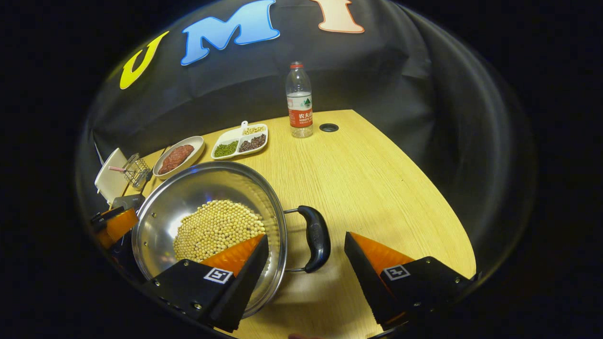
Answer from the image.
Query: The spot at column 257, row 100: more than 20 cm from the lens or not? Yes or no?
Result: yes
Query: Depth of the pot located at column 188, row 199 from the viewer? Give it in centimetres. No need to be exact.
Result: 23
Query: Quick one: depth of the soybeans located at column 216, row 227? Give it in centimetres. No need to be exact.
Result: 20
Query: Of the spot at column 298, row 265 and the spot at column 247, row 142, which lies nearer to the camera?
Result: spot at column 298, row 265
